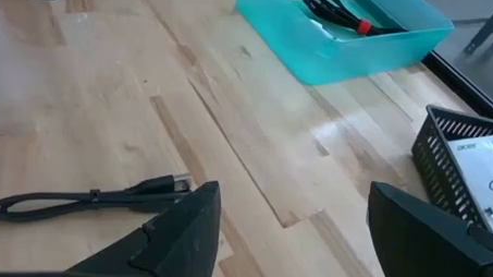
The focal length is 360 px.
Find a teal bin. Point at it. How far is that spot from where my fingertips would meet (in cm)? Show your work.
Where the fingertips would meet: pixel (301, 202), depth ≈ 10.9 cm
Teal bin: pixel (327, 55), depth ≈ 36.0 cm
Forward = object depth − fingertip depth = 36.0 − 10.9 = 25.1 cm
Right of the fingertips ≈ 5.0 cm
Down from the fingertips ≈ -10.6 cm
Distance = √(forward² + right² + down²) = √(25.1² + 5.0² + (-10.6)²) = 27.7 cm
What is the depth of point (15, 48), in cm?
29.6
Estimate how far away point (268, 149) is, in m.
0.314
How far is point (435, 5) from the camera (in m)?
3.147
